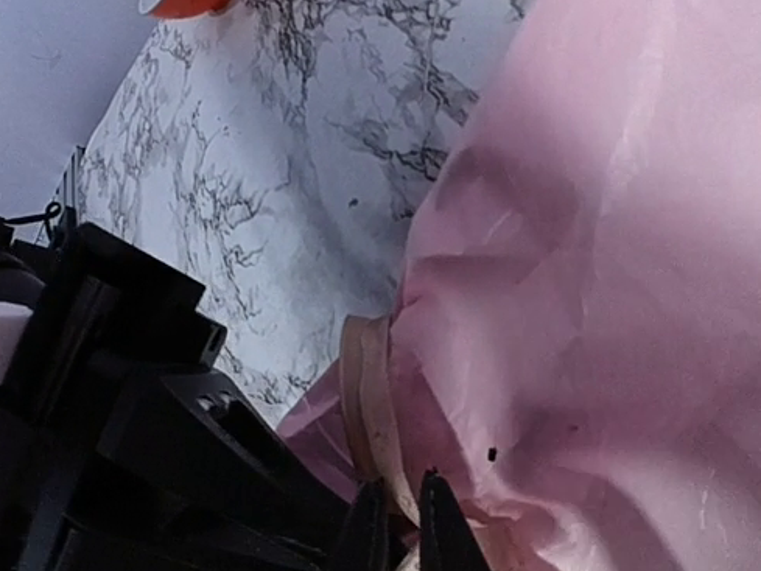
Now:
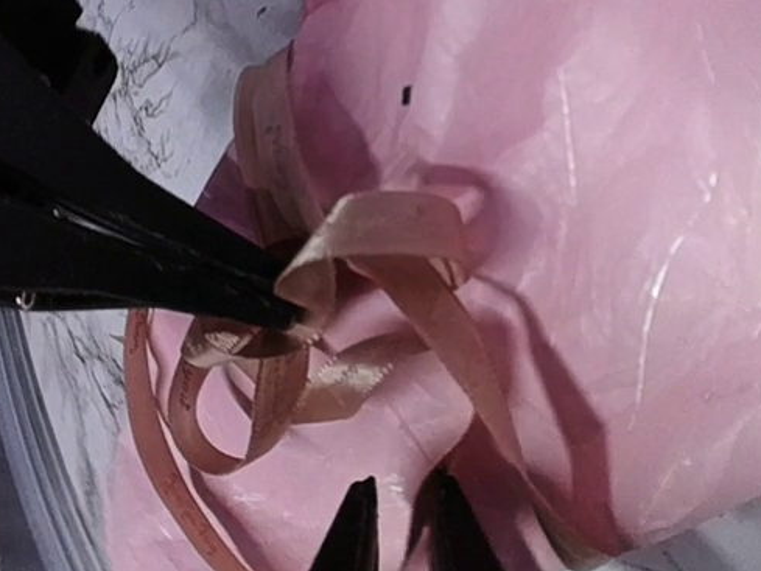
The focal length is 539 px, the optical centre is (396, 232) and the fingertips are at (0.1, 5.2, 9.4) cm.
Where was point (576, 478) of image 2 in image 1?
out of view
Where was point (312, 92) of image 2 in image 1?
[407, 382]
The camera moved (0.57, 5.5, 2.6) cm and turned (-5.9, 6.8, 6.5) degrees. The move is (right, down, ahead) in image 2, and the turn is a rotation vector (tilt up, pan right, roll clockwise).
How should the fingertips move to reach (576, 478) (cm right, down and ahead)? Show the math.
Same point in image 1: out of view, so can't triangulate
Estimated depth ≈ 7.8 cm
Right of the camera ≈ 2.9 cm
Down from the camera ≈ 4.0 cm
Offset = (right, down, depth) - fingertips = (2.9, 4.0, 7.8) - (0.1, 5.2, 9.4) = (2.8, -1.2, -1.6) cm
Is that point where the fingertips would close? maybe
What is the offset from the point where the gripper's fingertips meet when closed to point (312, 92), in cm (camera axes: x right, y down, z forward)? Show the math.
Same point in image 1: (407, 382)
Lens distortion: small
Corrected for the turn = (407, 382) rotated by (5.9, -6.8, -6.5) degrees = (357, 325)
Parallax in y = 325 - 92 = 233 px
Pixels from centre = 325 - 232 = 93 px
Depth = (focal length × move down - pixels from centre × move ahead) / parallax = (539 × 5.5 - 93 × 2.6) / 233 = (2964.5 - 241.8) / 233 = 2722.7 / 233 = 11.7 cm
Right of the camera = (x - centre x) × depth / focal length = (312 - 396) × 11.7 / 539 = -1.8 cm
Down from the camera = (y - centre y) × depth / focal length = (92 - 232) × 11.7 / 539 = -3.0 cm
Offset = (right, down, depth) - fingertips = (-1.8, -3.0, 11.7) - (0.1, 5.2, 9.4) = (-1.9, -8.2, 2.3) cm
Is that point where the fingertips would close? no
